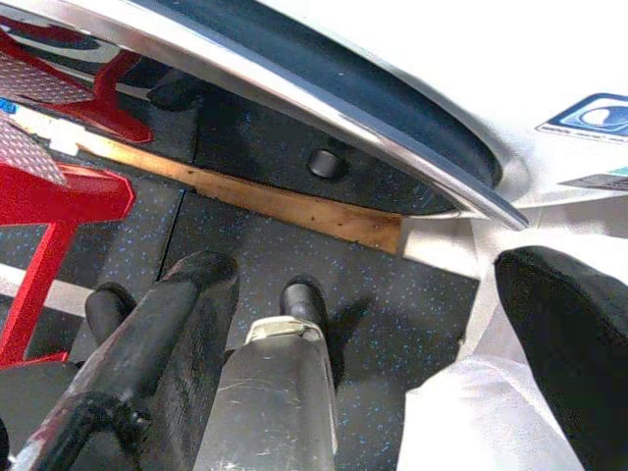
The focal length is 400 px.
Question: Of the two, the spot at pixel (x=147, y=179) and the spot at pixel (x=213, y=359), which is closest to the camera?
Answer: The spot at pixel (x=213, y=359)

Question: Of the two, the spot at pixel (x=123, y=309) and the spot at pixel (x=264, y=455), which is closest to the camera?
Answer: The spot at pixel (x=264, y=455)

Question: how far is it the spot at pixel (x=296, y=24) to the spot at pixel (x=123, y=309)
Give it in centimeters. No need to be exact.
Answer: 59cm

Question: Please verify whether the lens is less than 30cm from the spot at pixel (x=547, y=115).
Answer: Yes

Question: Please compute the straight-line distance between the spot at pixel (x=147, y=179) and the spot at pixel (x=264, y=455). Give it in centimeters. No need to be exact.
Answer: 57cm

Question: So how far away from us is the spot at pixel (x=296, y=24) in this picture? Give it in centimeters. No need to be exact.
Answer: 12cm

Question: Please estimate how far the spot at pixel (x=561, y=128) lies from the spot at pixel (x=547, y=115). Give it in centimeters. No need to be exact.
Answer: 1cm

